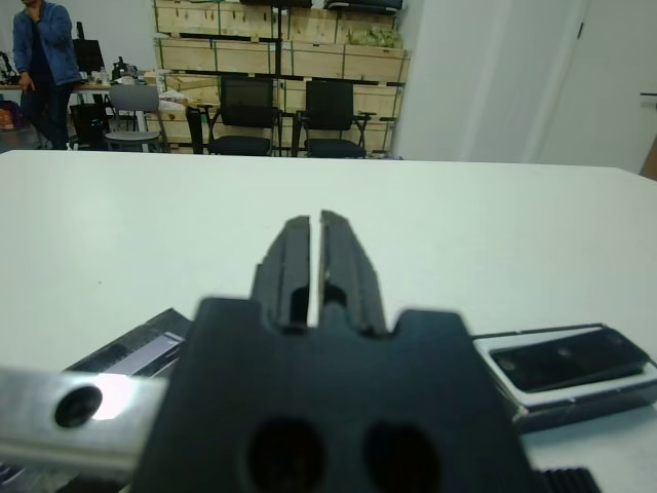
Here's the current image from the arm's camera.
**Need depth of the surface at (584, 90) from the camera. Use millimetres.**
Close to 1934 millimetres.

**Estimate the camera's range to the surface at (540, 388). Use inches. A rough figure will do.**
Estimated at 6 inches.

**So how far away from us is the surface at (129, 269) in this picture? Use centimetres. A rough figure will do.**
Close to 26 centimetres.

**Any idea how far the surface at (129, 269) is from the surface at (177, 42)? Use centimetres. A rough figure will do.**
About 277 centimetres.

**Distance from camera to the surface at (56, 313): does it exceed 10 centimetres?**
Yes

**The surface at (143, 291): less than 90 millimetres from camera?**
No

